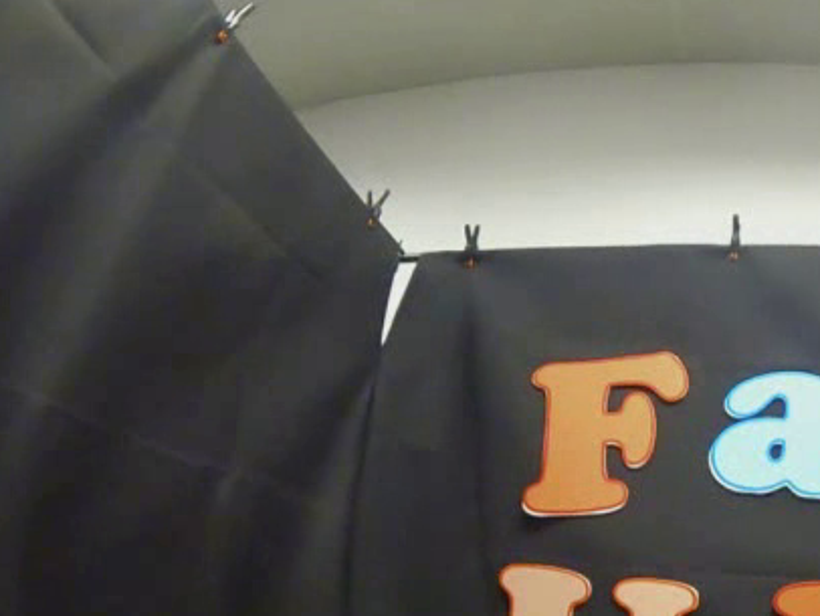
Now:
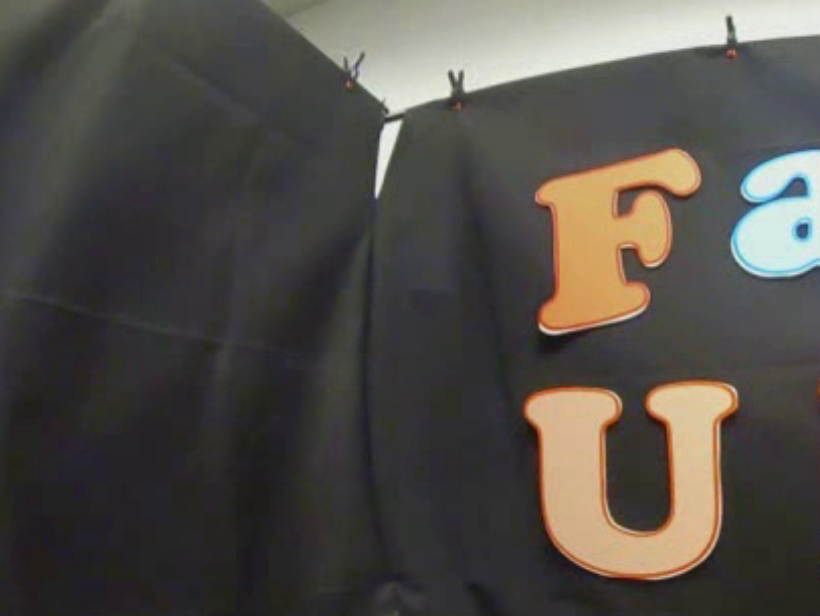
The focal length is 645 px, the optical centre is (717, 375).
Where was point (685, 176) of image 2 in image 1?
[674, 382]
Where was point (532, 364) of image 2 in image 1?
[512, 539]
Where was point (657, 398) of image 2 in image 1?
[624, 589]
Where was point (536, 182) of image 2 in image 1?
[534, 363]
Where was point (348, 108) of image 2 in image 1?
[366, 246]
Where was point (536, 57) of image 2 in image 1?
[550, 219]
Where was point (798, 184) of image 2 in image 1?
[777, 405]
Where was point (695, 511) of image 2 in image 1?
out of view
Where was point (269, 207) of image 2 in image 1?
[285, 347]
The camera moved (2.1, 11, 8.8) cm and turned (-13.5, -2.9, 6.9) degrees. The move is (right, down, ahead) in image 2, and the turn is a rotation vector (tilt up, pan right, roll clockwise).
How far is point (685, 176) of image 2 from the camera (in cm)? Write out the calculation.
Same point in image 1: (674, 382)
Lens distortion: too large to triangulate
Depth by eye ≈ 93.9 cm
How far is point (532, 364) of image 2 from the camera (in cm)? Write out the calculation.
Same point in image 1: (512, 539)
Lens distortion: too large to triangulate
Depth by eye ≈ 96.0 cm
